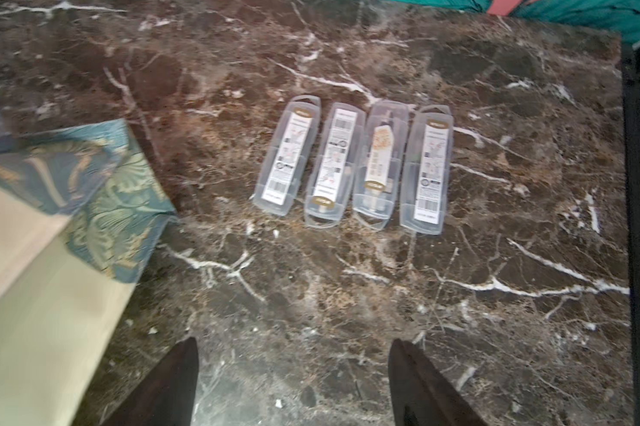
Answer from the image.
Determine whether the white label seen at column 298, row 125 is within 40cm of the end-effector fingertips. Yes.
